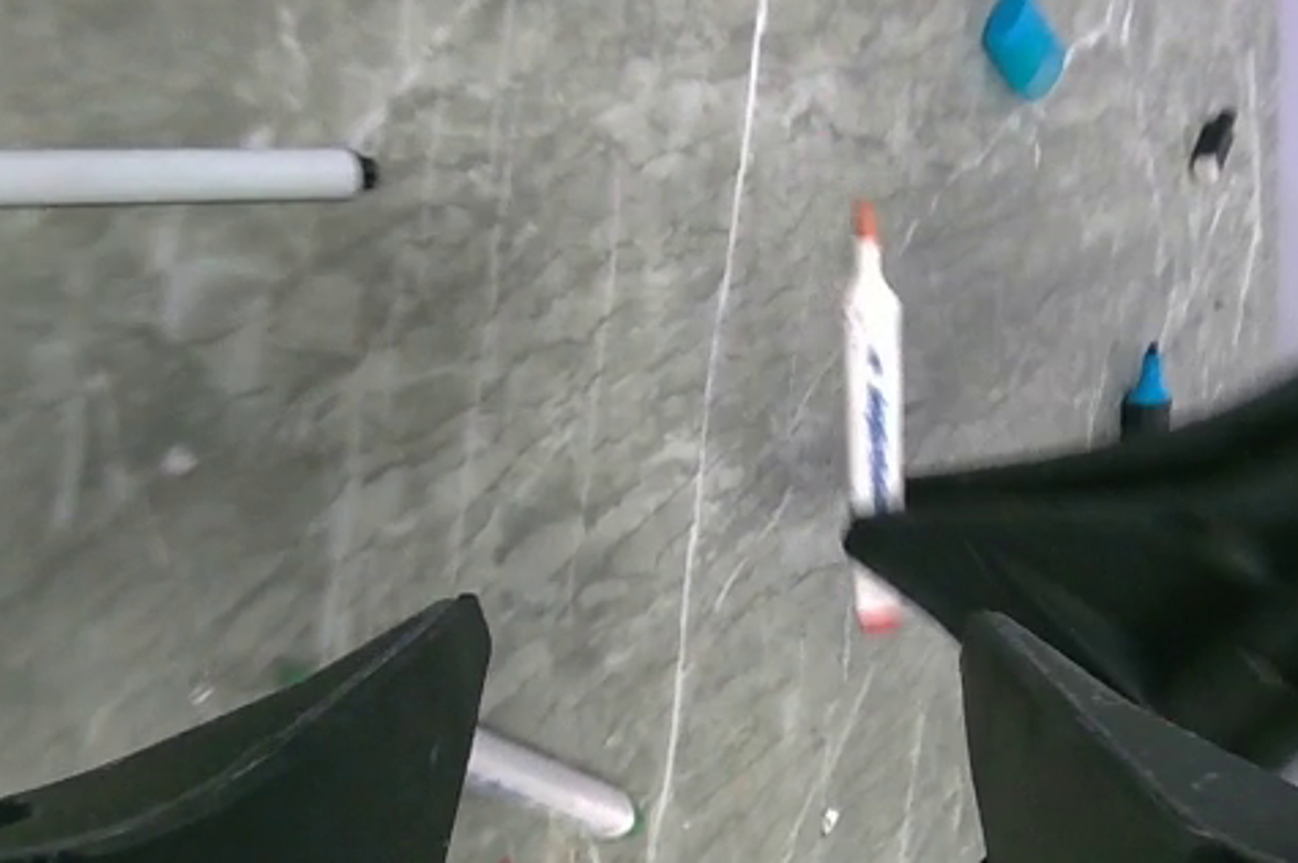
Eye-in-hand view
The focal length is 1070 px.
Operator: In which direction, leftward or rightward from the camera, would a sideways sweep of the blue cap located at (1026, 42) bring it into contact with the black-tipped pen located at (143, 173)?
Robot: Leftward
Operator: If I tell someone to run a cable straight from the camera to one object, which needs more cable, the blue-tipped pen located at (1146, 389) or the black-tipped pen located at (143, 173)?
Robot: The blue-tipped pen
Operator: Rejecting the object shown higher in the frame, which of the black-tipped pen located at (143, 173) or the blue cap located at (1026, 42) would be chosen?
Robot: The black-tipped pen
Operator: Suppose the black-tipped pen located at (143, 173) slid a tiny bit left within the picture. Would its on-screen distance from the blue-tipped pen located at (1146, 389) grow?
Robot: Yes
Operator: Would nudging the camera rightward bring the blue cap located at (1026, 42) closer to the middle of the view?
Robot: Yes
